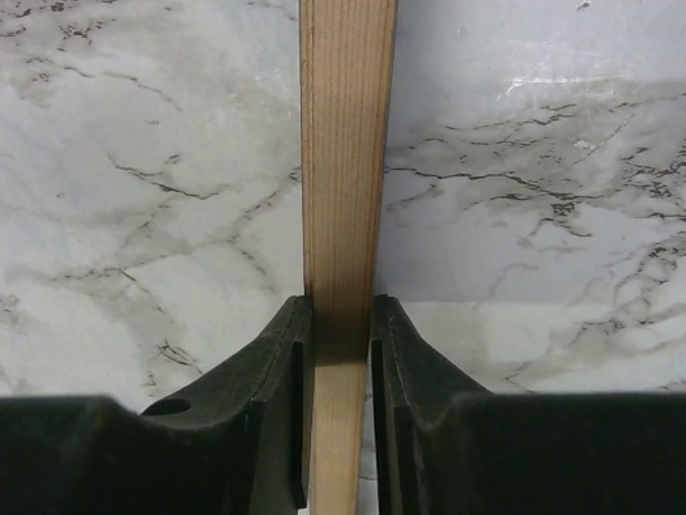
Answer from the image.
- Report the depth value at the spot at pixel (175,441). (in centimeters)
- Somewhere near 4.4 centimeters.
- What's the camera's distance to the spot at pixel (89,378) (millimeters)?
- 201 millimeters.
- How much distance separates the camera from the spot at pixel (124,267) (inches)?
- Depth: 6.5 inches.
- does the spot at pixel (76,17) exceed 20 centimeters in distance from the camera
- No
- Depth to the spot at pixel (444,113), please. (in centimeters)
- 12.1 centimeters.
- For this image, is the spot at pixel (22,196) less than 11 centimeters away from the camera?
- No
